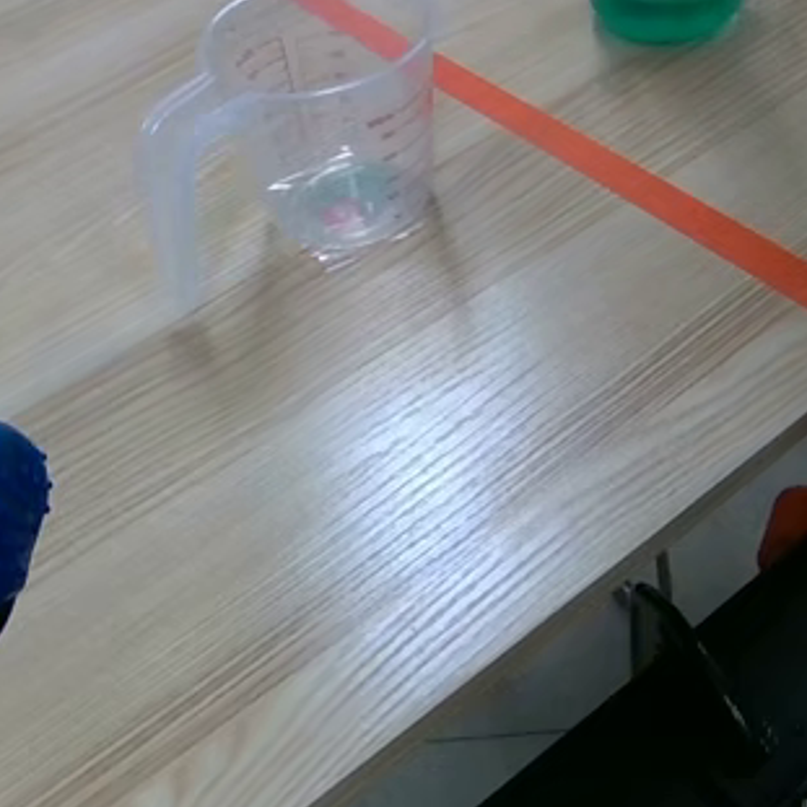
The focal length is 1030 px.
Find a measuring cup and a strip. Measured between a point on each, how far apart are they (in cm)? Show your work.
Measuring cup: at (323, 112), depth ≈ 37.2 cm
Strip: at (779, 268), depth ≈ 39.0 cm
Gap in the image plane ≈ 18.2 cm
Depth gap = 39.0 - 37.2 = 1.8 cm
Straight-line distance = √(gap in the image plane² + depth gap²) = √(18.2² + 1.8²) = 18.3 cm
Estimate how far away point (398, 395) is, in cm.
37.8
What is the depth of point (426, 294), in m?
0.410
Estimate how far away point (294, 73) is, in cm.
43.6
